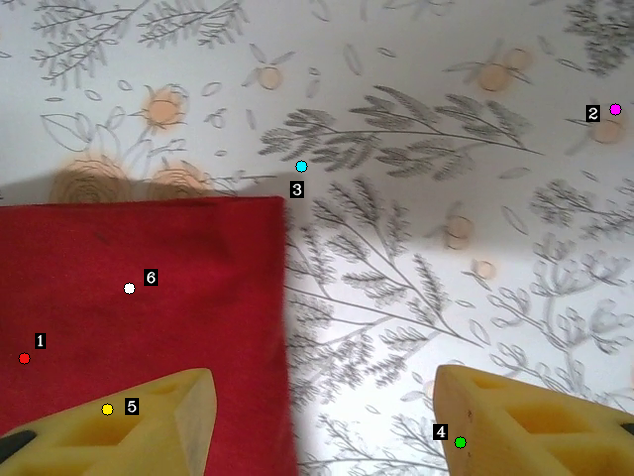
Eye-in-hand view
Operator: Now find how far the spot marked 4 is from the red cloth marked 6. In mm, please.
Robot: 134 mm
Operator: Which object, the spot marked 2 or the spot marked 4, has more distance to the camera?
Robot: the spot marked 2
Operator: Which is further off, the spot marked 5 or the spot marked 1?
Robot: the spot marked 1
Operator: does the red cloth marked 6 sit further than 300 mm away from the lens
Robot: no
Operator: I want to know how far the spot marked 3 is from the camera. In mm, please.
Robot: 161 mm
